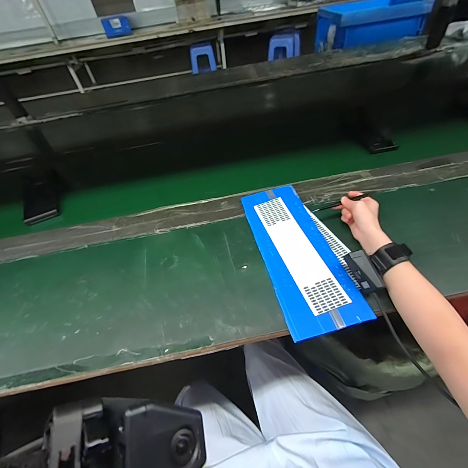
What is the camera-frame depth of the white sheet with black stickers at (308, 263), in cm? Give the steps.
Edge pixels: (269, 197), (337, 308)
Actual size across the line of sight ≈ 25.3 cm
Size in pixels = sqrt((337 - 269)^2 + (308 - 197)^2) = 130 px
Focal length ≈ 240 px
Depth = focal length * actual size / size in pixels = 240 * 25.3 / 130 = 46.7 cm
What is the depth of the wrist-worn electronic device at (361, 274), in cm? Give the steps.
Edge pixels: (350, 252), (375, 291)
Actual size across the line of sight ≈ 7.6 cm
Size in pixels = sqrt((375 - 350)^2 + (291 - 252)^2) = 46 px
Depth = focal length * actual size / size in pixels = 240 * 7.6 / 46 = 39.7 cm
